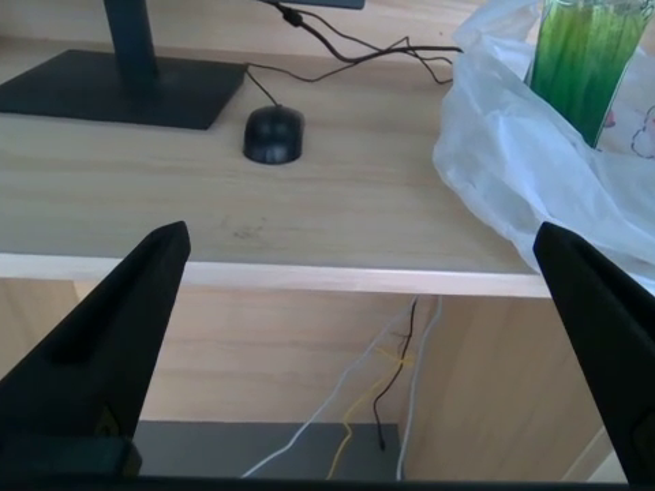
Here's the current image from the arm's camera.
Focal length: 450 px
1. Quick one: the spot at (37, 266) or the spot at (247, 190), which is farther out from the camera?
the spot at (247, 190)
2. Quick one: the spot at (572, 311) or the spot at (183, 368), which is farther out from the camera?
the spot at (183, 368)
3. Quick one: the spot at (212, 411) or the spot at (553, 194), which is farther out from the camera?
the spot at (212, 411)
